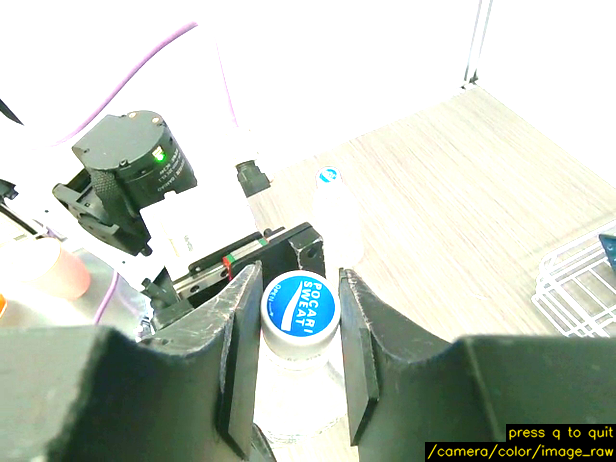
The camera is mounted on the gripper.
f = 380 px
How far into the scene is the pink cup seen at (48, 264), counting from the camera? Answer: 657 millimetres
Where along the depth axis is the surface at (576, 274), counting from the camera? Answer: 558 millimetres
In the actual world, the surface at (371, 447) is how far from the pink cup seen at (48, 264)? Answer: 744 millimetres
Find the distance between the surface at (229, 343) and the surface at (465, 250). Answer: 611 millimetres
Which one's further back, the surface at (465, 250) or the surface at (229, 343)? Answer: the surface at (465, 250)
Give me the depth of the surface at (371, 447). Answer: 83 millimetres
